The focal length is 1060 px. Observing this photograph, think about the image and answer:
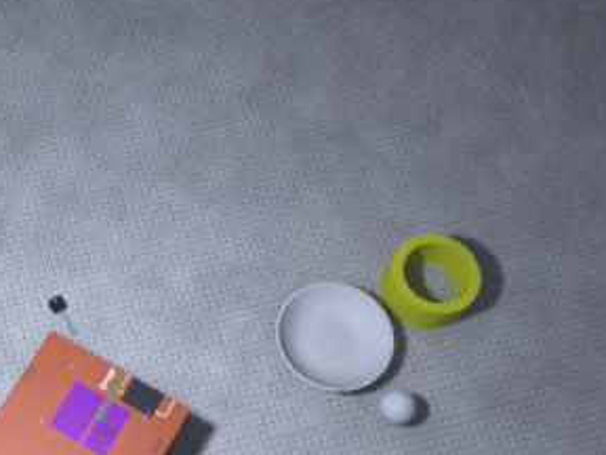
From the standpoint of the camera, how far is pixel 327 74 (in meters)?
1.43

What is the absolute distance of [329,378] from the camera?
1.23 m

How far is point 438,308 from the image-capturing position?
1.25 metres

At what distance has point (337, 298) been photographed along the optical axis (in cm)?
126.8

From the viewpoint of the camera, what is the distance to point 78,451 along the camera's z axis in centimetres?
104.3

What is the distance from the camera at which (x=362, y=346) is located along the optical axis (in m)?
1.26

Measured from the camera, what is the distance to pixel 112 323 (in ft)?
3.99

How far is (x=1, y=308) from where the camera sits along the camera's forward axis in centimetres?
119.6

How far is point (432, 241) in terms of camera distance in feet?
4.23

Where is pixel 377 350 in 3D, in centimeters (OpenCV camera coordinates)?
(8.2, 14.1, 124.8)
